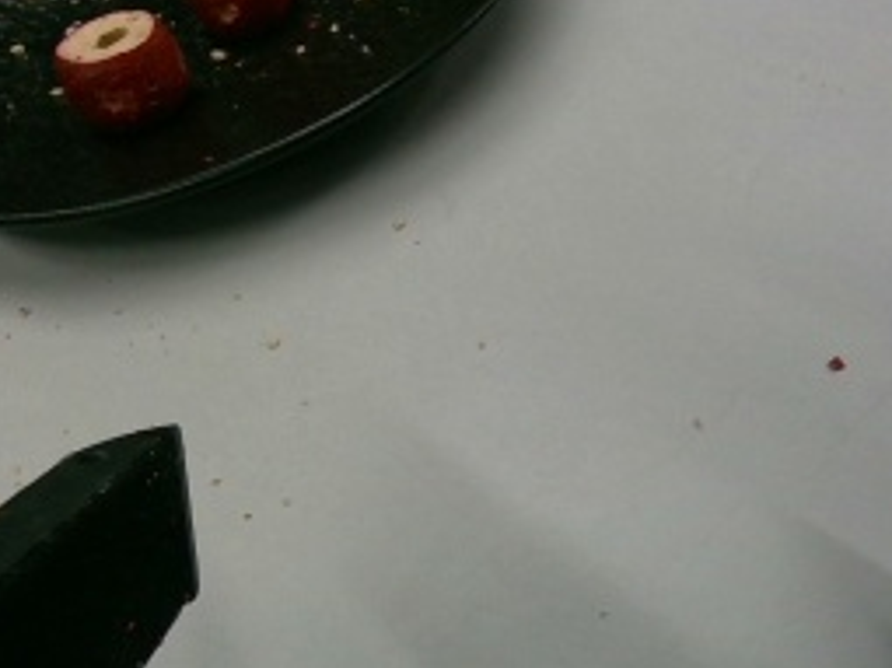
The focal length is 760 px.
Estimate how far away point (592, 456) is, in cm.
13.1
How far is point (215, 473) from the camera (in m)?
0.14
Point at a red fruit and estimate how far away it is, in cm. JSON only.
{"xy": [120, 61], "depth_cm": 18.3}
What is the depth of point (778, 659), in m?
0.11
